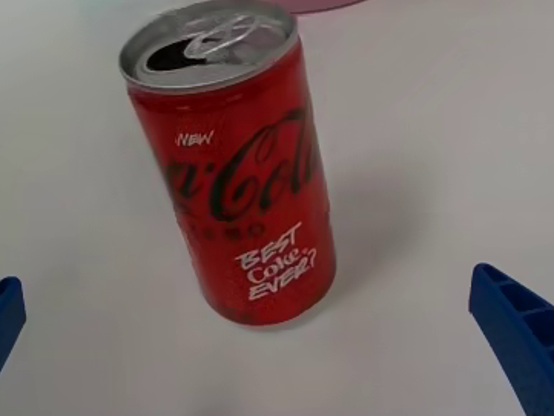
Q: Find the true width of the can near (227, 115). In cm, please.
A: My estimate is 4.7 centimetres.
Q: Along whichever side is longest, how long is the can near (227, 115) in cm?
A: Looks like 10.8 centimetres.
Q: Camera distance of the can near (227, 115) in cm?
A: It's roughly 15.8 centimetres from the lens.
